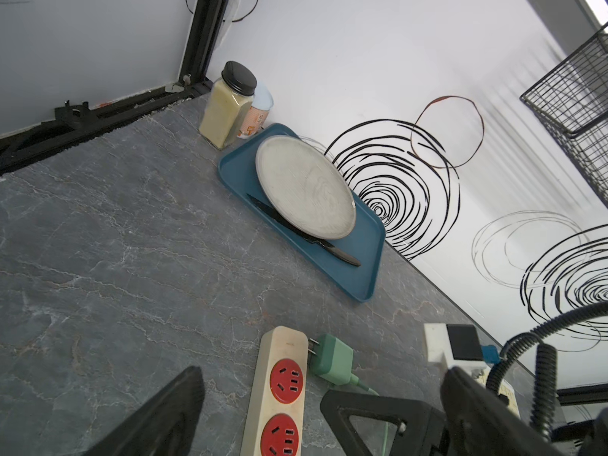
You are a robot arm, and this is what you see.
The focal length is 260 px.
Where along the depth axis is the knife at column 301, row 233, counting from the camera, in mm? Roughly 395 mm
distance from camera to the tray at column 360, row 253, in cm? Roughly 45.9 cm
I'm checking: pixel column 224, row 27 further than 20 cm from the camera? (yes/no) Yes
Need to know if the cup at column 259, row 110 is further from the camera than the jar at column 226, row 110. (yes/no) Yes
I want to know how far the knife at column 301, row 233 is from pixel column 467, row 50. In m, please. Roughly 0.356 m
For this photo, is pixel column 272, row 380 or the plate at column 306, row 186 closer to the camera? Pixel column 272, row 380
